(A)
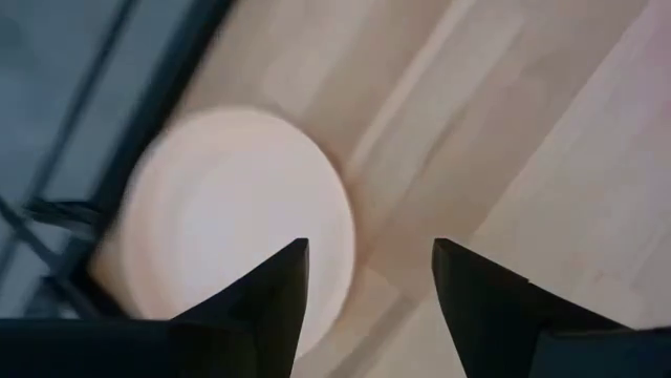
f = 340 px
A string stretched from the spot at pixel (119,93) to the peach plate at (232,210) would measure 178 millimetres.
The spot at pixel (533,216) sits 204 millimetres from the camera.
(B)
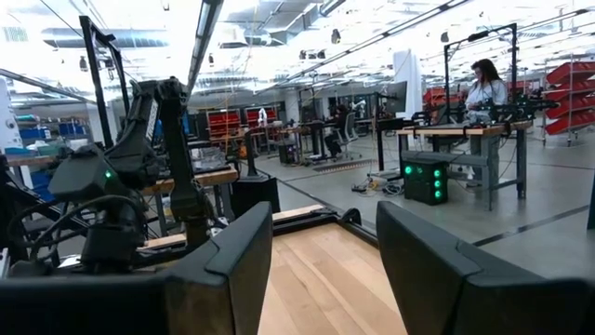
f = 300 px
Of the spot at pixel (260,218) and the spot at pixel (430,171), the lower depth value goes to the spot at pixel (260,218).
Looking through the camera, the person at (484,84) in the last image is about 3140 millimetres away.
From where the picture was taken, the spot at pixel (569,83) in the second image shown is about 4340 millimetres away.
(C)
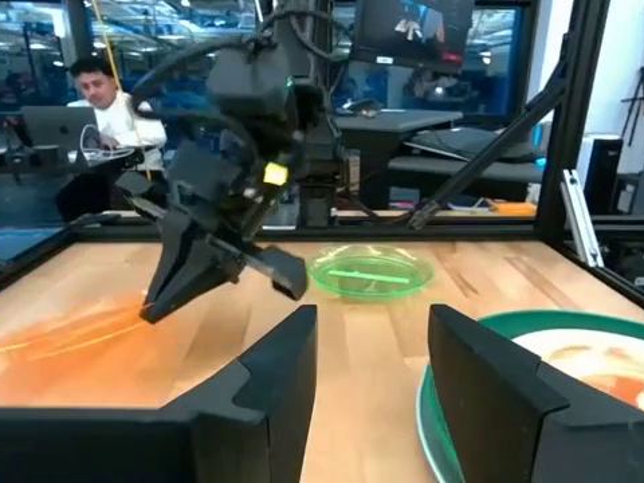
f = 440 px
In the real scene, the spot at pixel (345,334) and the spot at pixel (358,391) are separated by 83 millimetres, point to point.
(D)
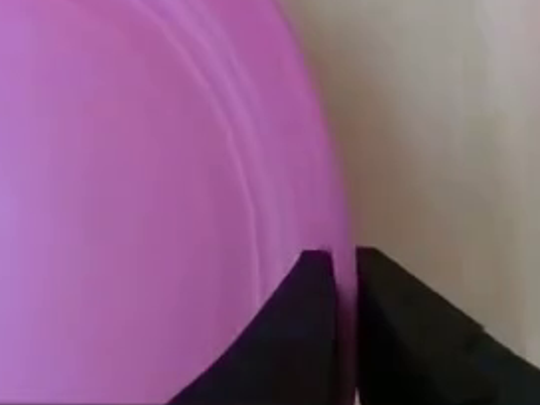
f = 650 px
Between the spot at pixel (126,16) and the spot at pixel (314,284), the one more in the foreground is the spot at pixel (314,284).
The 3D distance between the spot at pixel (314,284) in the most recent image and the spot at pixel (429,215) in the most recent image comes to 60 millimetres.
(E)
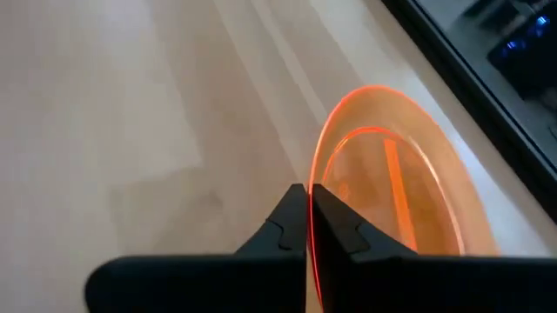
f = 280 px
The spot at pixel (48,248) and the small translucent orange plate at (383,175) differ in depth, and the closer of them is the spot at pixel (48,248).
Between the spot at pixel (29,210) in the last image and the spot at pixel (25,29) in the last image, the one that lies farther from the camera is the spot at pixel (25,29) in the last image.
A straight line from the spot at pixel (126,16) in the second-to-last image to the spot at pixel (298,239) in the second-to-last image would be 62 millimetres long.
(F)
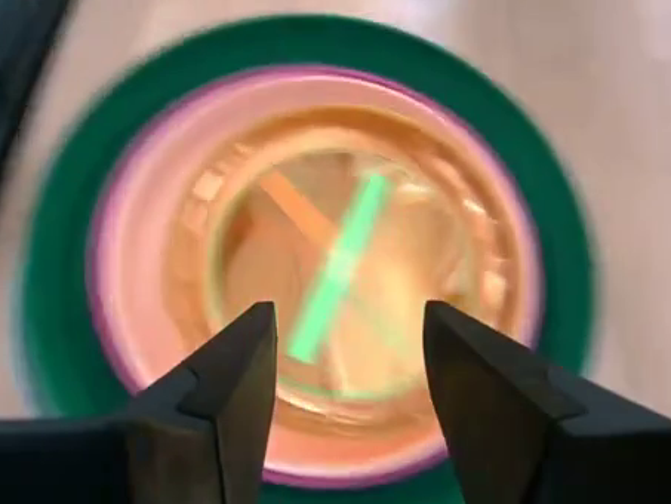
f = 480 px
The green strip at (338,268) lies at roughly 212 millimetres from the camera.
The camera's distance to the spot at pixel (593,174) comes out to 277 millimetres.
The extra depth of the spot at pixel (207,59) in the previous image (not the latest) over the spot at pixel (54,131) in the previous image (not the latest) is 53 millimetres.
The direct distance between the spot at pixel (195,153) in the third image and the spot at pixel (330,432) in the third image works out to 236 millimetres.
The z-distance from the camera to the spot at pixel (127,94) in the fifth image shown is 155 millimetres.
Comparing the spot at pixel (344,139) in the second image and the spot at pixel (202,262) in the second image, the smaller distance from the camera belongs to the spot at pixel (202,262) in the second image.
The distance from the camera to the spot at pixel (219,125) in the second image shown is 5159 millimetres.
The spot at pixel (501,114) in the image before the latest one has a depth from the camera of 256 millimetres.
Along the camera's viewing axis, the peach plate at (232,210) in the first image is 266 millimetres out.
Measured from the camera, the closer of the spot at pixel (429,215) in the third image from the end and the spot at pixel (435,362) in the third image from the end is the spot at pixel (435,362) in the third image from the end.
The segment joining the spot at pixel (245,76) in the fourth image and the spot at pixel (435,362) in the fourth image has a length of 77 millimetres.
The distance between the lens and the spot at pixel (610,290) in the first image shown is 192 millimetres.
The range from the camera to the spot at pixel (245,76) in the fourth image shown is 129 millimetres.
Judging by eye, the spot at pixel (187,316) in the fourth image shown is 138 millimetres from the camera.
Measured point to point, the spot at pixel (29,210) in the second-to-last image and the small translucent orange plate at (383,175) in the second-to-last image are 172 millimetres apart.
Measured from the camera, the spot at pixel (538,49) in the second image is 4528 millimetres away.
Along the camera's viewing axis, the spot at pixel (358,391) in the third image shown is 333 millimetres out.
